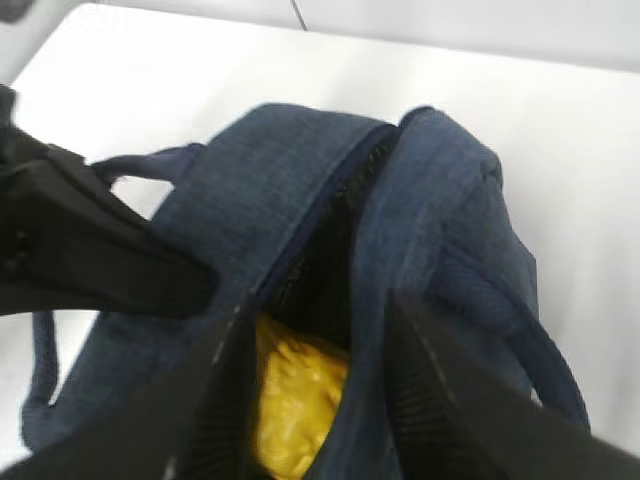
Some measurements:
What depth does the camera see point (67, 331) at (mm)?
Answer:
460
does point (581, 71) sit closer to the lens than point (522, 436) does
Return a boolean.
Answer:
false
How far apart, point to point, are point (223, 418) and point (522, 436) (mm)?
Answer:
49
how far away is point (67, 331) from point (417, 73)
In mm, please.
Answer:
405
closer to camera: point (223, 418) or point (417, 73)?
Answer:
point (223, 418)
Is point (566, 261) less than 200 millimeters away from where the picture was taken? Return a boolean.
Answer:
false
